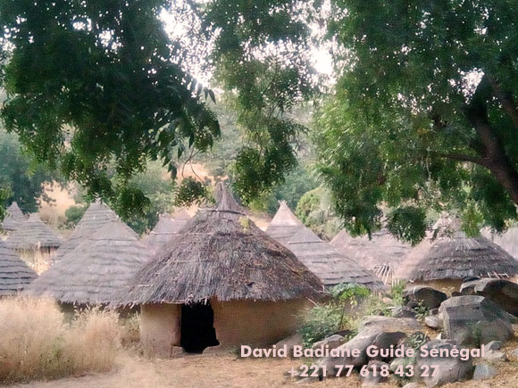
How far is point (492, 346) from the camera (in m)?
7.449
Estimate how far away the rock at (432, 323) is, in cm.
883.6
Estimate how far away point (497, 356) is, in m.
7.113
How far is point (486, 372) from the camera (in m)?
6.656
